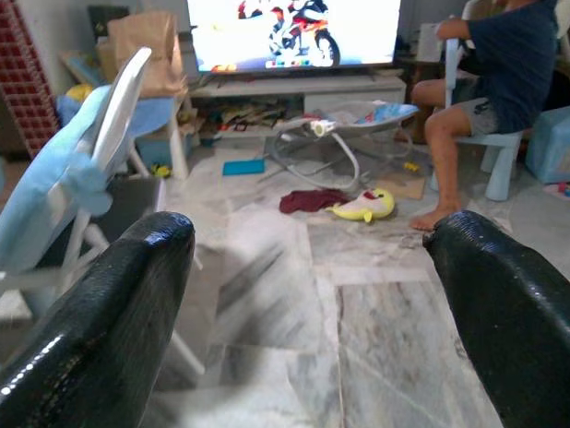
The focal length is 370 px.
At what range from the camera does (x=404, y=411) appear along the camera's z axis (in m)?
0.874

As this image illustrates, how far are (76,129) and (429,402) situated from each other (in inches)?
38.17

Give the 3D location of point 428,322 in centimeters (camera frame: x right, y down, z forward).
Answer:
(41.3, 31.2, 107.5)

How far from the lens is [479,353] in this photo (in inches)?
3.25

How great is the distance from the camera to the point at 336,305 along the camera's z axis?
1.139 meters

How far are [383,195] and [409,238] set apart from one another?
20.7cm

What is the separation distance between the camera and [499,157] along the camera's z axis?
4.962 ft

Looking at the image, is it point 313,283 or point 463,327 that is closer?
point 463,327

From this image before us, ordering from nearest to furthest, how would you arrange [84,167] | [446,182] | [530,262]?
1. [530,262]
2. [84,167]
3. [446,182]

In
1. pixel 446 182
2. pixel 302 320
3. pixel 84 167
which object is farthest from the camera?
pixel 446 182

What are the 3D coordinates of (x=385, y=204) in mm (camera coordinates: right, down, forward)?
(392, -39, 1460)

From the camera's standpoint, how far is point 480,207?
1.534 m

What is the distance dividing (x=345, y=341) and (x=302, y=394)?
191 millimetres

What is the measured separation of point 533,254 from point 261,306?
1117 mm

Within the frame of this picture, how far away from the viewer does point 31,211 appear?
593 mm

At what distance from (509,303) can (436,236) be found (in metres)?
0.033

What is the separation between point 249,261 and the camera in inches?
52.01

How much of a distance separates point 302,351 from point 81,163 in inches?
28.42

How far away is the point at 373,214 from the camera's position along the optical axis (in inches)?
56.98

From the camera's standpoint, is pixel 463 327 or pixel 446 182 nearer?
pixel 463 327

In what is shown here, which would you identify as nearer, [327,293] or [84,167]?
[84,167]

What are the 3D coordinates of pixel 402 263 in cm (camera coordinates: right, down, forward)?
(40.4, 16.9, 128.2)

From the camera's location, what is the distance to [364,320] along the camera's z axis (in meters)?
1.090
